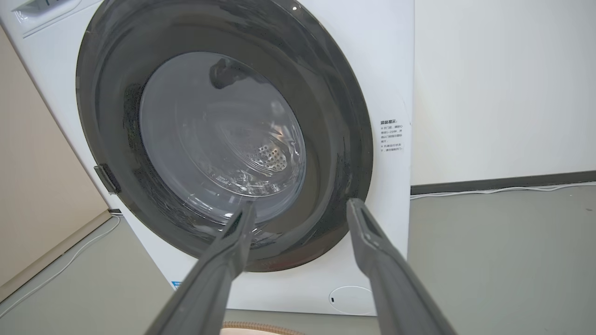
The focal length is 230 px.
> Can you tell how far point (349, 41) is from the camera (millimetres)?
242 millimetres
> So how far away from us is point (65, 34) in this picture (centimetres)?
30.1 centimetres
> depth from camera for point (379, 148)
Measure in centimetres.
29.3 centimetres
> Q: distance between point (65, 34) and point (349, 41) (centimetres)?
39.0 centimetres
